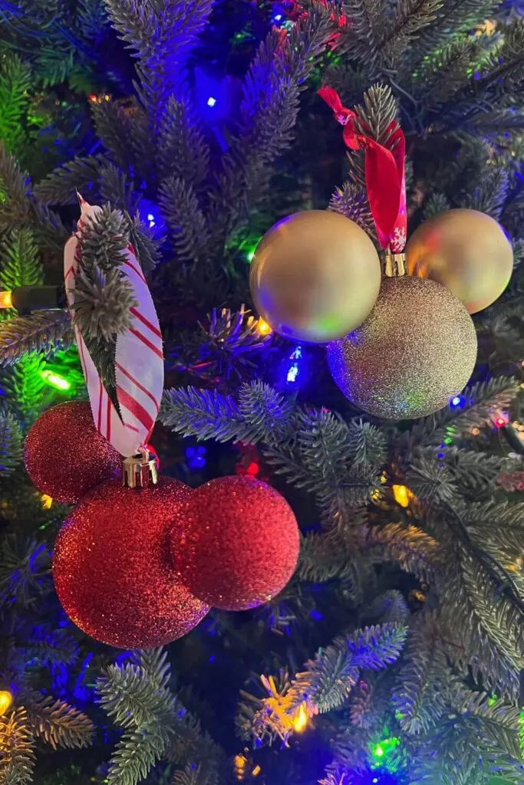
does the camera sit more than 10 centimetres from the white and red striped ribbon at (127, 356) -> yes
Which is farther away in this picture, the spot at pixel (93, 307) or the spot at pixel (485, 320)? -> the spot at pixel (485, 320)
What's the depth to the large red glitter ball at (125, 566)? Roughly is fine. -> 24 centimetres
